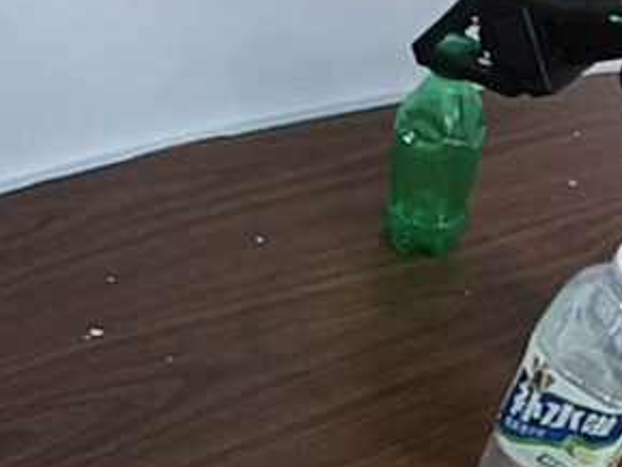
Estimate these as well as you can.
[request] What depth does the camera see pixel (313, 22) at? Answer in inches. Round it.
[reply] 25
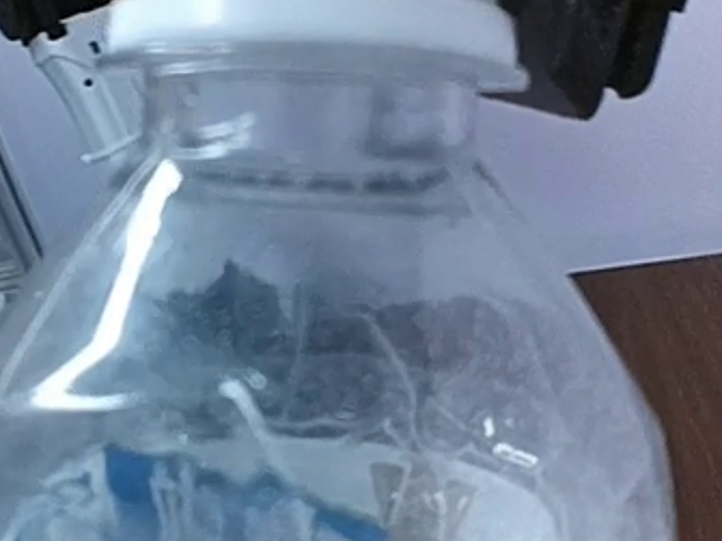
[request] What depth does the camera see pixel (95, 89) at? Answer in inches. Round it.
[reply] 17
